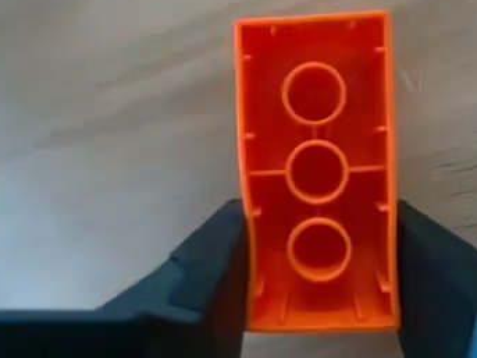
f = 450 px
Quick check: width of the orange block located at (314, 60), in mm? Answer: Just about 32 mm.
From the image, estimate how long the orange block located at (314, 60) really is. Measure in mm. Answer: Somewhere around 64 mm.
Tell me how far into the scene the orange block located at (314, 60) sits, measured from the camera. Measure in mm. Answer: Roughly 98 mm.
